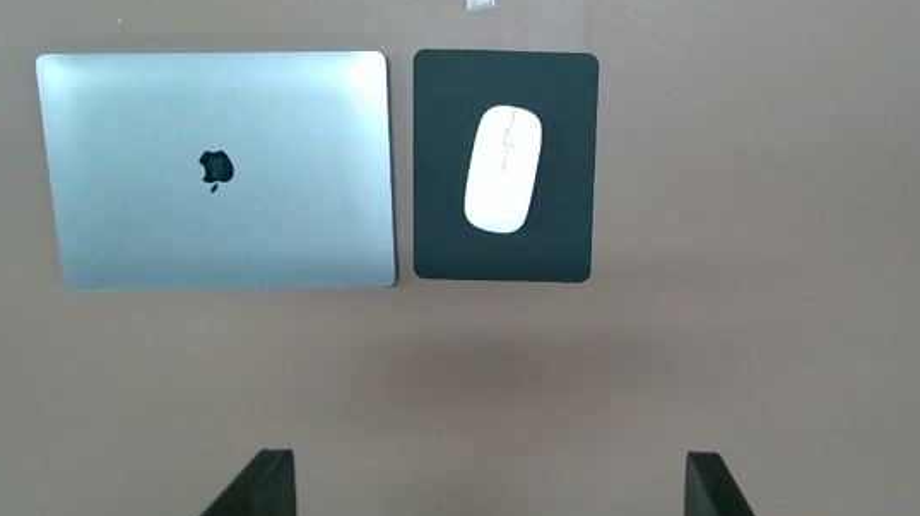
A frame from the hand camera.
wrist cam: the mouse located at <503, 166> above or below the jaws' center line, how far
It's 7.0 centimetres up.
Ignoring left-right and up-down, how far ahead of the fingers along the gripper's axis is the mouse located at <503, 166>?
Looks like 43.3 centimetres.
